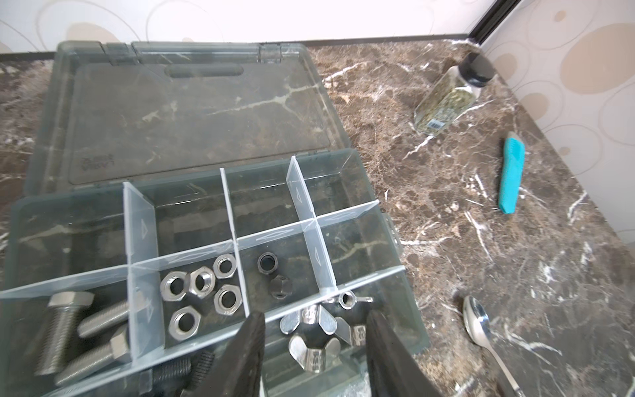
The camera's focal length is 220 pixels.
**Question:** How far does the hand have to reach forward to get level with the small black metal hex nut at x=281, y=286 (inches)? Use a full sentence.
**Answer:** Along the tool axis, the small black metal hex nut at x=281, y=286 sits beyond the tool tip by 3.9 inches.

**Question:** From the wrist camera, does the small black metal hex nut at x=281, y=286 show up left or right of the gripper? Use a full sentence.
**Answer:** Relative to the end effector, the small black metal hex nut at x=281, y=286 falls on the left.

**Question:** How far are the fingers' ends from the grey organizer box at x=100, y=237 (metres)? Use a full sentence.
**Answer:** The straight-line distance between the gripper tips and the grey organizer box at x=100, y=237 is 0.231 metres.

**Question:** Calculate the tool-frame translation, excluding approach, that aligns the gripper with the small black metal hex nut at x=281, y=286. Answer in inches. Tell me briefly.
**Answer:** It's 1.2 inches to the left and 3.3 inches down.

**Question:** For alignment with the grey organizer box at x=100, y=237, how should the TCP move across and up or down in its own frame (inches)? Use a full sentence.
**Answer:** The gripper should go 7.8 inches to the left and 1.4 inches down.

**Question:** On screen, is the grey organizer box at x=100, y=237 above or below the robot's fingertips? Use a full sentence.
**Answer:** In the 2D image, the grey organizer box at x=100, y=237 is above the robot's fingertips.

